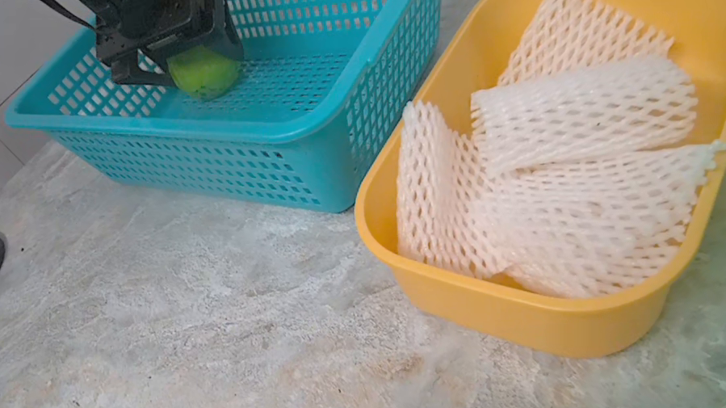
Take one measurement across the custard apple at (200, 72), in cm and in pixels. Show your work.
True size: about 6.6 cm
Edges: (168, 60), (234, 86)
Apparent size = sqrt((234 - 168)^2 + (86 - 60)^2) = 71 px
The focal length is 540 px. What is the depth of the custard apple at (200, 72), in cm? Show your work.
Distance = focal length * true size / apparent size = 540 * 6.6 / 71 = 50.2 cm
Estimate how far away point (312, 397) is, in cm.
32.8
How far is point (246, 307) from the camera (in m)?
0.389
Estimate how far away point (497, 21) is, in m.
0.377
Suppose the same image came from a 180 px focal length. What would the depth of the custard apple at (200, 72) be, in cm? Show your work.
Distance = focal length * true size / apparent size = 180 * 6.6 / 71 = 16.7 cm
